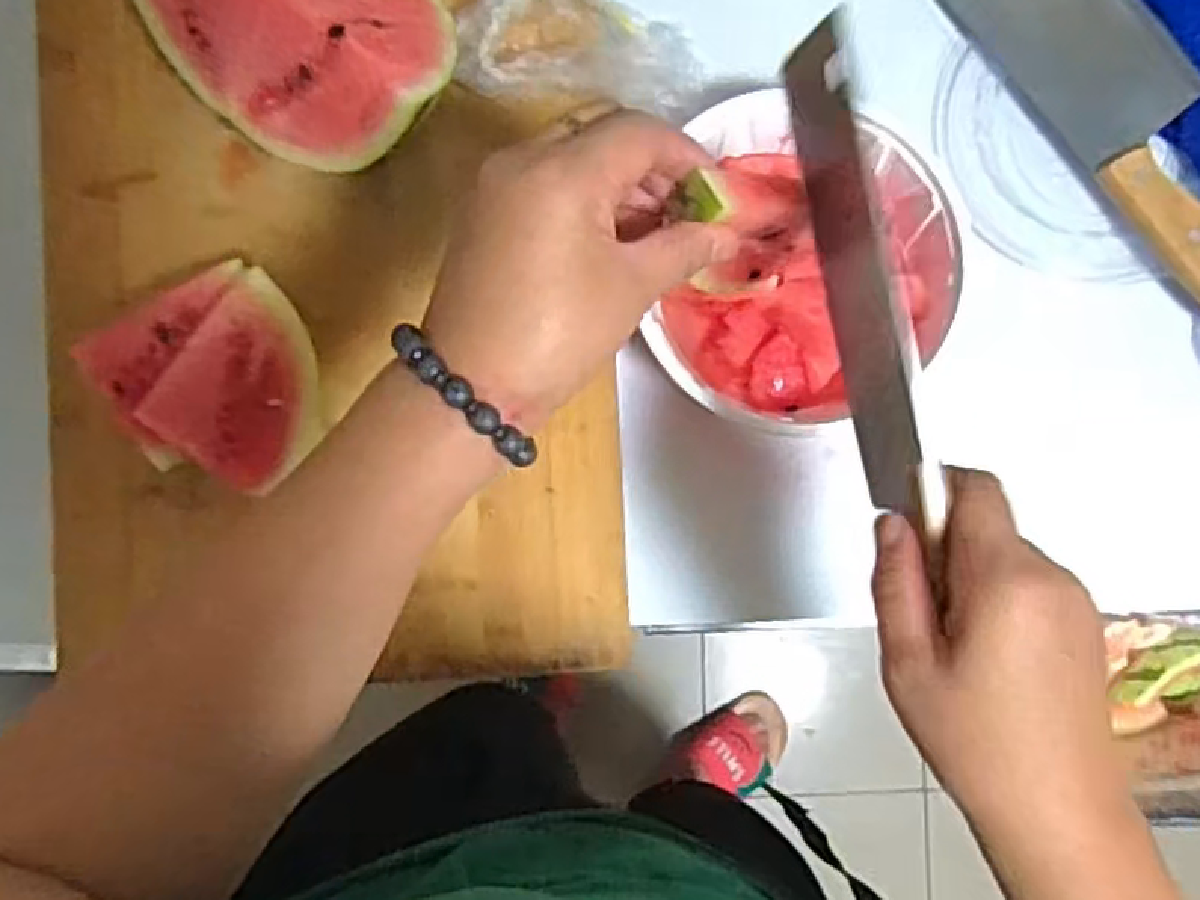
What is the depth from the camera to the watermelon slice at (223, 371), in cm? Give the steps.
Edge pixels: (294, 307), (179, 461)
True size across the line of sight ≈ 9.7 cm
Size in the image = sqrt((294 - 179)^2 + (461 - 307)^2) = 192 px
Focal length ≈ 990 px
Distance from the camera = focal length * true size / size in the image = 990 * 9.7 / 192 = 50.0 cm
